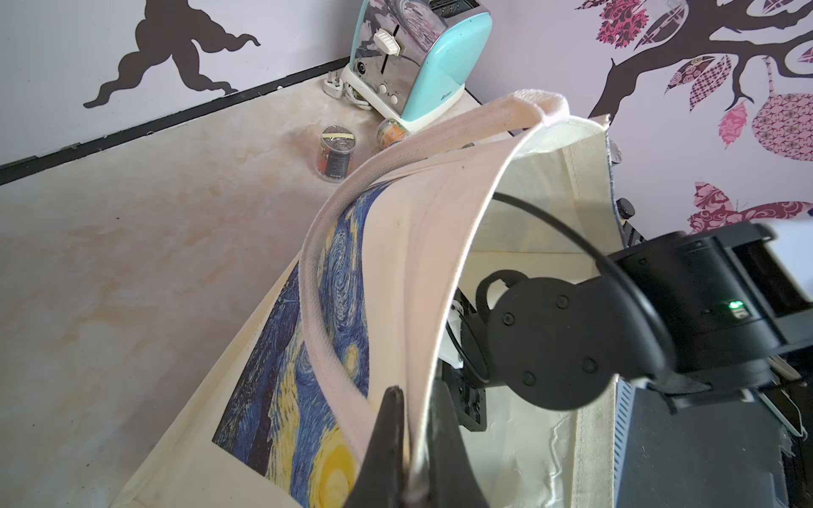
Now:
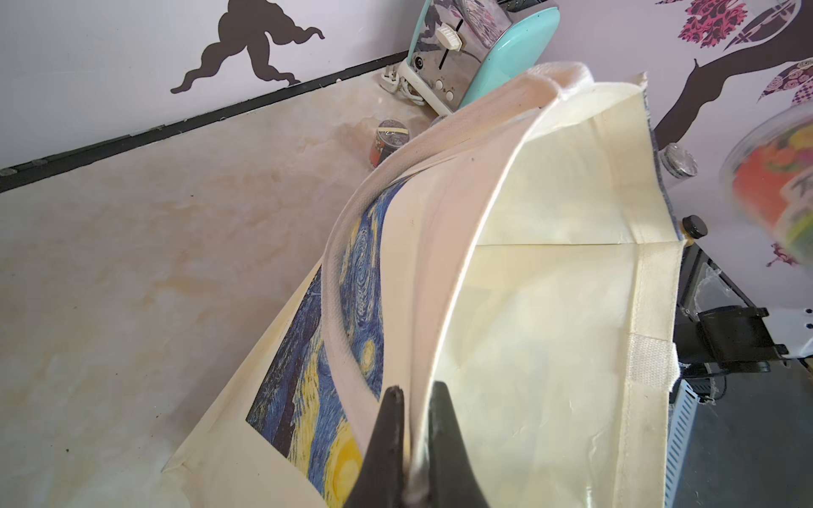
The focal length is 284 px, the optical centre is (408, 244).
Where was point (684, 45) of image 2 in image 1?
[601, 46]
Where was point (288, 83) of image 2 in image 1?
[224, 92]
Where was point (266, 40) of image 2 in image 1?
[194, 49]
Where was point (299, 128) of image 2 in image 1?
[239, 138]
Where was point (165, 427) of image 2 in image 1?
[99, 474]
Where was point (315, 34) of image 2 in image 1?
[250, 41]
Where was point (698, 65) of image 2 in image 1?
[614, 64]
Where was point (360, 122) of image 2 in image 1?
[306, 129]
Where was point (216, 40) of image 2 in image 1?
[134, 48]
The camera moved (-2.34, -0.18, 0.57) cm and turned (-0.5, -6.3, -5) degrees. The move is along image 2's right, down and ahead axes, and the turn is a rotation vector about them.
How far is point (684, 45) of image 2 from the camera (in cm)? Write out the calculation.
Same point in image 1: (601, 46)
Lens distortion: small, but non-square pixels can throw off triangulation
Depth ≈ 53.4 cm
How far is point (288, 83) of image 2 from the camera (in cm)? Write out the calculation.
Same point in image 1: (224, 92)
Lens distortion: small, but non-square pixels can throw off triangulation
Depth ≈ 50.4 cm
